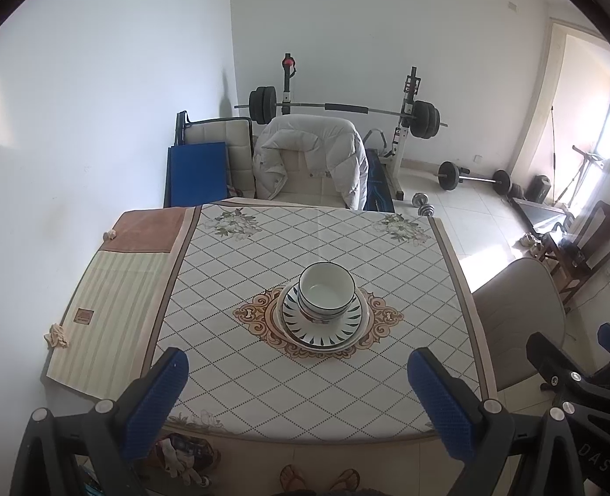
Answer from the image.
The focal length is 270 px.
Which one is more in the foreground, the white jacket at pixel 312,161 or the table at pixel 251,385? The table.
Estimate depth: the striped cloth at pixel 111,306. 55 cm.
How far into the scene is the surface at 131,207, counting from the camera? 86 cm.
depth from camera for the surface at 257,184 134 cm.
